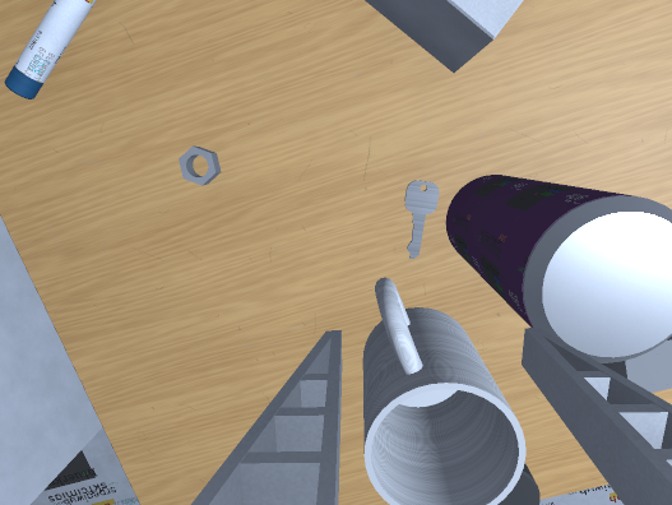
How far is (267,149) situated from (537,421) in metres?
0.245

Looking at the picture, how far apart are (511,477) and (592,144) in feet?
0.597

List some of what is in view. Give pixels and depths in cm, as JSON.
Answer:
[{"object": "key", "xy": [420, 211], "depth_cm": 25.6}, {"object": "block", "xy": [654, 367], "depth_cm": 24.2}, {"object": "nut", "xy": [189, 167], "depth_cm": 25.5}, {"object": "marker", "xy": [63, 21], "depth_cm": 23.4}, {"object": "mug", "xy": [434, 430], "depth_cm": 25.8}, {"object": "can", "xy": [580, 262], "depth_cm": 12.7}]

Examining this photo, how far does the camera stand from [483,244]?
0.177 meters

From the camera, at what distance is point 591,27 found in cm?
23.3

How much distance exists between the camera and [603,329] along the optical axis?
0.430 feet

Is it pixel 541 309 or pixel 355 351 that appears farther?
pixel 355 351

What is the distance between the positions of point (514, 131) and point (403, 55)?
0.075 meters

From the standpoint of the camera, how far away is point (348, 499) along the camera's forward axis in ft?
1.006

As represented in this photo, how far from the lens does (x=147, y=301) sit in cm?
28.2

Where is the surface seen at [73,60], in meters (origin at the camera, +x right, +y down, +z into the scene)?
(-0.148, -0.108, 0.251)

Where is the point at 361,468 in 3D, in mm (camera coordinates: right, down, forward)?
(18, 149, 301)

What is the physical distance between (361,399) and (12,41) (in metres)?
0.296

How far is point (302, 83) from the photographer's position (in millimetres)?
247

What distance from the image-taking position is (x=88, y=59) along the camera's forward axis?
0.251 meters

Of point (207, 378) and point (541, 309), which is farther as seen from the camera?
point (207, 378)

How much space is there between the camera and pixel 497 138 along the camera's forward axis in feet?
0.814

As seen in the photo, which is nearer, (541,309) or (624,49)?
(541,309)
